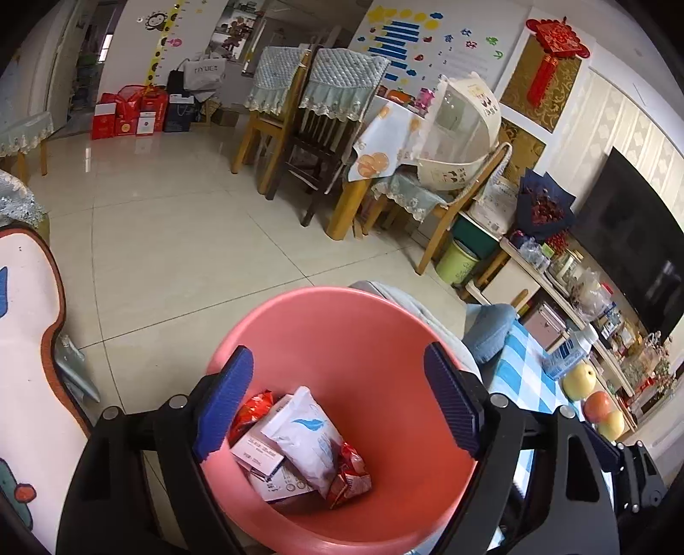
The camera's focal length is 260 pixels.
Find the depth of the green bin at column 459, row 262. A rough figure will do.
147 cm

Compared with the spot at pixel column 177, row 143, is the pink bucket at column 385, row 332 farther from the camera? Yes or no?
no

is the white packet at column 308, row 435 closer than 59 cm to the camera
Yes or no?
yes

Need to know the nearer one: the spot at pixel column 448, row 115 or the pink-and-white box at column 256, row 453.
the pink-and-white box at column 256, row 453

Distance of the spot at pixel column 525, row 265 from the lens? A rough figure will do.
115 cm

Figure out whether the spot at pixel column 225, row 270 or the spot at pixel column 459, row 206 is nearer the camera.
the spot at pixel column 225, row 270

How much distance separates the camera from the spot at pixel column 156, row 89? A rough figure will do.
160 cm

